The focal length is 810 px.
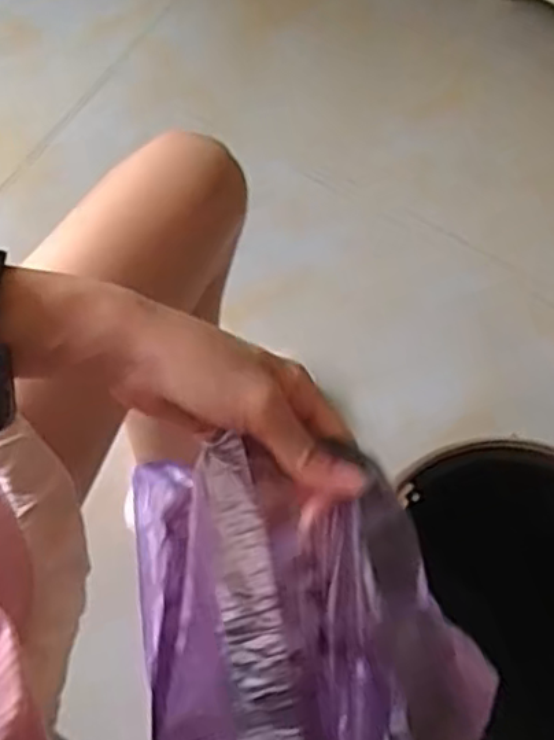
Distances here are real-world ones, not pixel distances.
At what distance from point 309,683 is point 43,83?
0.883m

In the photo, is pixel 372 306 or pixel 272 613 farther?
pixel 372 306

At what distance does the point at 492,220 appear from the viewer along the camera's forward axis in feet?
3.392

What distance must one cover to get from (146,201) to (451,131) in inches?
27.36

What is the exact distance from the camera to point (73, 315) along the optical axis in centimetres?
34.3

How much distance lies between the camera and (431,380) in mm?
1022

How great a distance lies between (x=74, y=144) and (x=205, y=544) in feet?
2.609

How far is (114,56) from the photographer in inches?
39.98

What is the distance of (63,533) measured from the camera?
491 mm

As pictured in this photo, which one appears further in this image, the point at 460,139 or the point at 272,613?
the point at 460,139

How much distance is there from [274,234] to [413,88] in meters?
0.297

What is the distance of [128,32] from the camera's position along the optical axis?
40.17 inches

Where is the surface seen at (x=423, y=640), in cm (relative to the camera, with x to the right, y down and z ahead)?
(5.7, 10.3, 34.8)

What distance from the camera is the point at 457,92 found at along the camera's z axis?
109.4 centimetres

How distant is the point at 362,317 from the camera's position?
1.000 metres

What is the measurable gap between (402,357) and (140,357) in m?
0.698

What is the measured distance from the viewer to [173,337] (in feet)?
1.165

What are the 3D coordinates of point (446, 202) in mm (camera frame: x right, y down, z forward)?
(220, -220, 1041)

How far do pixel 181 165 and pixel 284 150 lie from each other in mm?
580

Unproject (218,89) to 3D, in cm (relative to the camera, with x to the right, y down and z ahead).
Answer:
(-7.9, -37.8, 104.1)
